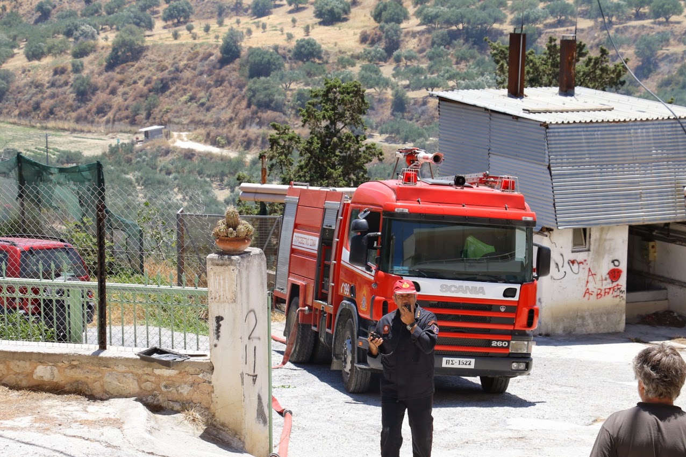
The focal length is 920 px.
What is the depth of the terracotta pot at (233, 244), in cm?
825.0
